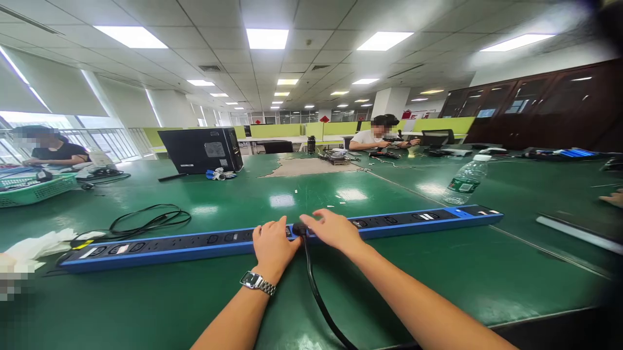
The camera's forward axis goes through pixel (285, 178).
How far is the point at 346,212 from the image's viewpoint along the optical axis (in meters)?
0.54

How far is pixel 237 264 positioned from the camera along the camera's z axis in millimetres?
338

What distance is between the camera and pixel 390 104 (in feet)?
24.49

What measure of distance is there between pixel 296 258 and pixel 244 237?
0.14 m

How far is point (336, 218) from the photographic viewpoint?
305mm

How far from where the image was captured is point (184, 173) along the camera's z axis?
1.10 meters

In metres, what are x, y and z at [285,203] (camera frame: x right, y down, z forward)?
(-0.001, 0.130, 0.607)

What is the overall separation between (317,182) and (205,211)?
536 millimetres

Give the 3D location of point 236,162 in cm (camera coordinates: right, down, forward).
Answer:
(-32.8, -13.9, 103.0)

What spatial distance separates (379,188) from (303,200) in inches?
14.80

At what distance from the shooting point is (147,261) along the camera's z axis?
0.33m

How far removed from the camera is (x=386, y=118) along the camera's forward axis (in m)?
1.71

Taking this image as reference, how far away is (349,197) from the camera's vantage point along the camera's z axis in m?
0.63

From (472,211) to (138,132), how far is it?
7.96 m

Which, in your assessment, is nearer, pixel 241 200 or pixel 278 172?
pixel 241 200

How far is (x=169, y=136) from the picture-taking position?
96.2 centimetres

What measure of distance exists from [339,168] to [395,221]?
672 mm

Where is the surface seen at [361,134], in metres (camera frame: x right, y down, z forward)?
(0.919, -0.703, 1.852)

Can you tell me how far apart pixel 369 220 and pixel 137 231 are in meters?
0.68
